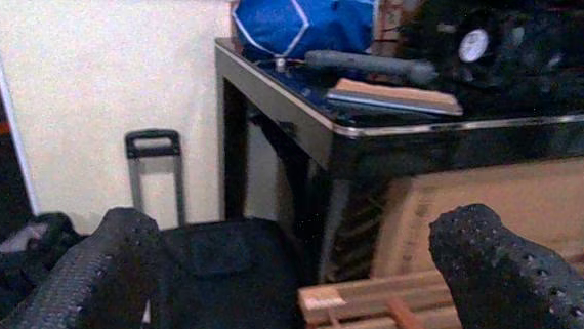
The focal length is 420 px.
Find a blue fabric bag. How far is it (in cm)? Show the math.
Position in the image: (304, 2)
Opposite edges: (238, 5), (375, 5)
Span in pixels = 375 - 238 = 137 px
Physical span: about 27.1 cm
Distance = focal length * physical span / span in pixels = 420 * 27.1 / 137 = 83.1 cm
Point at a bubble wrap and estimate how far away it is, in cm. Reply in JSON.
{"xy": [528, 309], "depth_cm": 7.1}
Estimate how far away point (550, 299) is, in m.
0.067
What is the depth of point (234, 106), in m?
1.077
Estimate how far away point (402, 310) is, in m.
0.507
